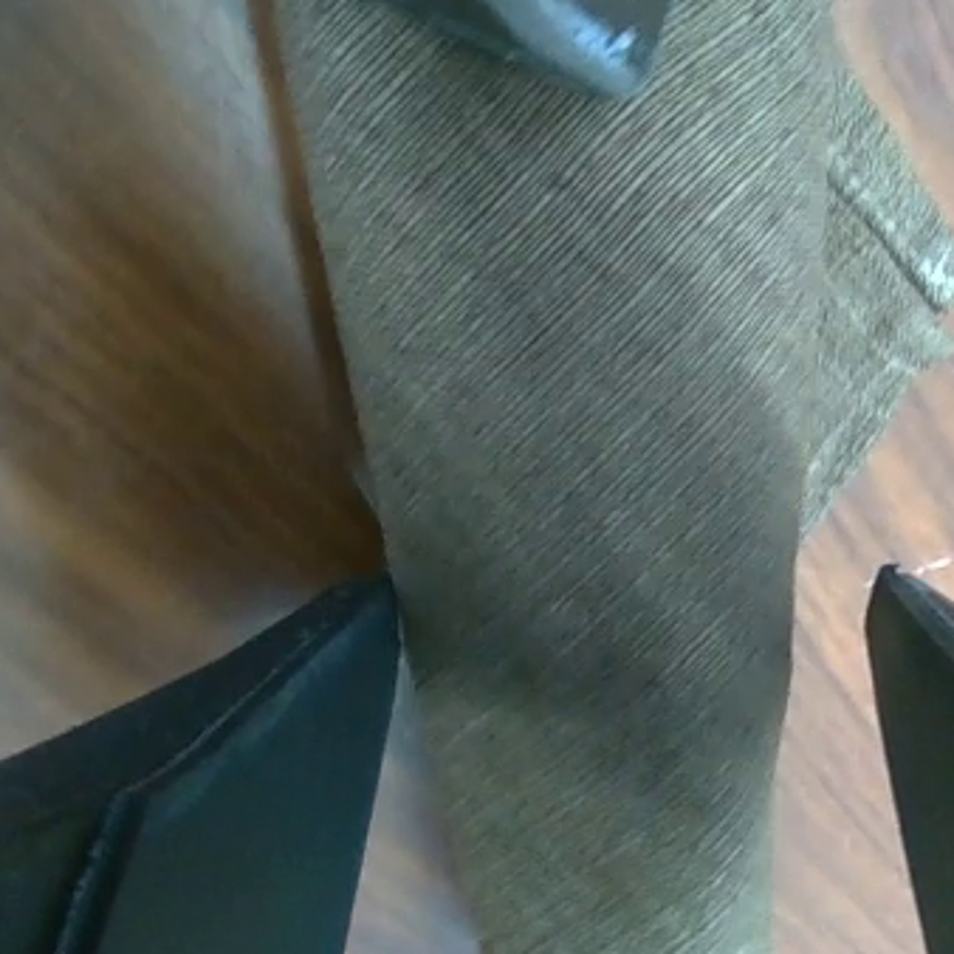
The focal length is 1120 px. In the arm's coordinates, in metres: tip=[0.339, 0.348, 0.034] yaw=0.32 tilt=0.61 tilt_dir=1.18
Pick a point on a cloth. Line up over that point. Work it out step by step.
Cloth: pixel (596, 289)
Where the gripper would land: (630, 594)
Error right in the picture ≈ -0.007 m
Error up in the picture ≈ 0.045 m
Picture right, in the arm's axes = (cos(yaw), sin(yaw)) = (cos(0.32), sin(0.32)) = (0.949, 0.315)
Picture up, in the arm's axes = (-sin(yaw), cos(yaw)) = (-0.315, 0.949)
Move = error right · picture right + error up · picture up = -0.007 · (0.949, 0.315) + 0.045 · (-0.315, 0.949) = (-0.021, 0.040) m
Goal = tip + move = (0.339, 0.348) + (-0.021, 0.040) = (0.318, 0.388) m
Length of the move = √((-0.021)² + 0.040²) = 0.045 m
Already lined up (within 0.02 m)? 0.045 ≥ 0.02, so no
